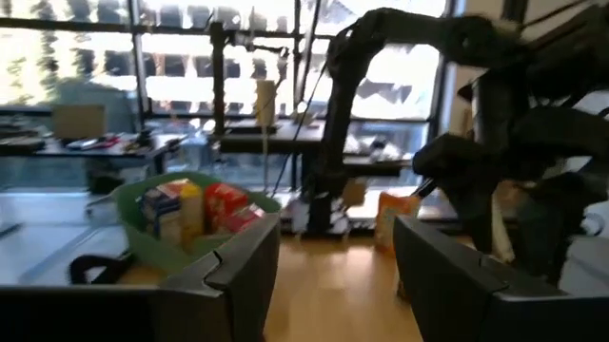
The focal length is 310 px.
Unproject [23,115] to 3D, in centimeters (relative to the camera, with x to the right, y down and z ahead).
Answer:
(-277.5, -57.4, 297.8)

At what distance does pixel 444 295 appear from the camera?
7.3 cm

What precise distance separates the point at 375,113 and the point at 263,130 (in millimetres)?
1850

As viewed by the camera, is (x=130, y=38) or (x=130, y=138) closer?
(x=130, y=138)

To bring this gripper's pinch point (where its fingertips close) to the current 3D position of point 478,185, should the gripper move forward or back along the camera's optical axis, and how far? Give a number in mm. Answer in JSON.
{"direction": "forward", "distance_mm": 178}

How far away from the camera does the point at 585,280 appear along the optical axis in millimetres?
2016

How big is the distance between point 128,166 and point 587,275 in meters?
3.671

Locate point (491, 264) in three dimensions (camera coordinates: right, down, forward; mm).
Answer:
(42, 20, 69)

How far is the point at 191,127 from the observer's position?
10.615 ft

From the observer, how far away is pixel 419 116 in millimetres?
2843

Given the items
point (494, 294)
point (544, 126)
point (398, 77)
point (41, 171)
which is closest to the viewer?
point (494, 294)

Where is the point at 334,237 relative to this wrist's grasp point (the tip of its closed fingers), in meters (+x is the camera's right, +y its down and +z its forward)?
(0.051, 0.126, 0.588)

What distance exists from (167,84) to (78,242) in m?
1.701

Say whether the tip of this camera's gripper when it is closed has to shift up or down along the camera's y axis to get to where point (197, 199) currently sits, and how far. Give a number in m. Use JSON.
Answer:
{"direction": "down", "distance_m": 0.028}

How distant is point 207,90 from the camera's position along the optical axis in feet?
10.550

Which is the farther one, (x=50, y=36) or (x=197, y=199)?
(x=50, y=36)

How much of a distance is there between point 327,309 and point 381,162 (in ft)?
2.505

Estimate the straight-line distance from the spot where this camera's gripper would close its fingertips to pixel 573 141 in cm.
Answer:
26.0

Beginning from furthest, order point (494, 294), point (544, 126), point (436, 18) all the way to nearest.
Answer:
point (436, 18) → point (544, 126) → point (494, 294)

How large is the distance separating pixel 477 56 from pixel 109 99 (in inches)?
139.17

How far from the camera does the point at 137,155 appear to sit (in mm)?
1752

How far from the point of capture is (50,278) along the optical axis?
1892mm

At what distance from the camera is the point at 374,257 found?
0.617 meters

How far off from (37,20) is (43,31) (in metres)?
0.101

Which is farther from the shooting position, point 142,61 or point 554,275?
point 142,61

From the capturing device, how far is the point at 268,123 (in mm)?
1466

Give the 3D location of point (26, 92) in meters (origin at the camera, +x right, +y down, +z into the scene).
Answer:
(-2.726, -0.791, 2.955)
